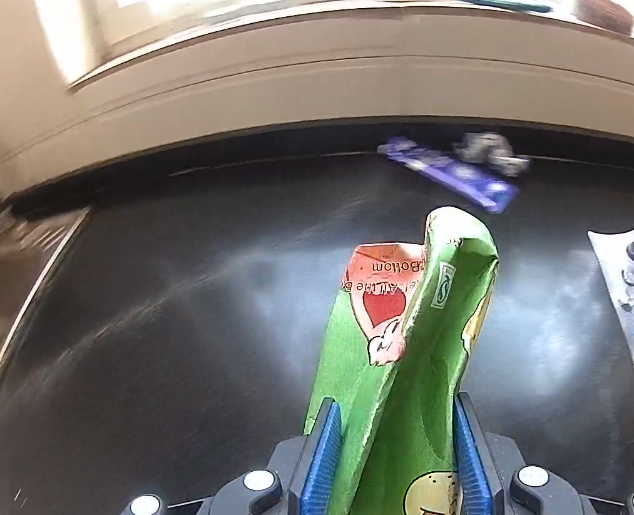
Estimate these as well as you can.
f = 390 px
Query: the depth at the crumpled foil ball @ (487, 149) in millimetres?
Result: ~378 millimetres
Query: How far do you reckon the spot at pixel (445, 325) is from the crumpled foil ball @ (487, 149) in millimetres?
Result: ~327 millimetres
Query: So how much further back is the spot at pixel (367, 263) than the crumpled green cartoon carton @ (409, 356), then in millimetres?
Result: ~36 millimetres
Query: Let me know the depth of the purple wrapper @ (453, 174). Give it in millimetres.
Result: ~370 millimetres
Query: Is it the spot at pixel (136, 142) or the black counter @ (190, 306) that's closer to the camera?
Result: The black counter @ (190, 306)
